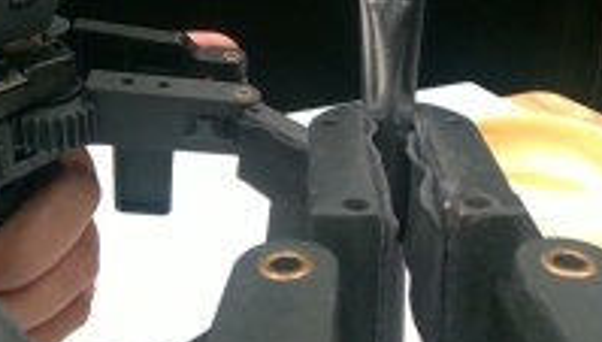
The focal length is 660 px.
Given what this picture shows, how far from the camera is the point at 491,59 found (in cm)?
149.0

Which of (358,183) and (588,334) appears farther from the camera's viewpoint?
(358,183)

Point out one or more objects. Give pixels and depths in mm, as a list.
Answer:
- holder (567,171): 322 mm
- brush (391,28): 93 mm

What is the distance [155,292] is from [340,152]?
0.284 metres

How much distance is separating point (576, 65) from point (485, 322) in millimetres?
1515

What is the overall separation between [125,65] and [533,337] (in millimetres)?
171

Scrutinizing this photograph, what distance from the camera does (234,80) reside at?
0.212 metres

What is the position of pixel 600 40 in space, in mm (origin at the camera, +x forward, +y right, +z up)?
(1444, 680, 295)

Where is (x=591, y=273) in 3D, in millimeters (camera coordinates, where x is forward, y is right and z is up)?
(67, 30, -11)

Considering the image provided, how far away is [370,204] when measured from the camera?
0.261 feet

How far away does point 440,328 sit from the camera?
0.082m

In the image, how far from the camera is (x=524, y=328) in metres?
0.067

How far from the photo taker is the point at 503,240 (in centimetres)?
7.6

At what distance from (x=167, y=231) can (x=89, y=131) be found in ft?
0.748

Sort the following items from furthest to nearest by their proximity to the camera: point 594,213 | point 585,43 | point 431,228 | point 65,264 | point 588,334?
point 585,43
point 594,213
point 65,264
point 431,228
point 588,334

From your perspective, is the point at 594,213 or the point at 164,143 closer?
the point at 164,143

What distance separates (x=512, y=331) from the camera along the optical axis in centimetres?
7.4

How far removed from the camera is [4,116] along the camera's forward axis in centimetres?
17.6
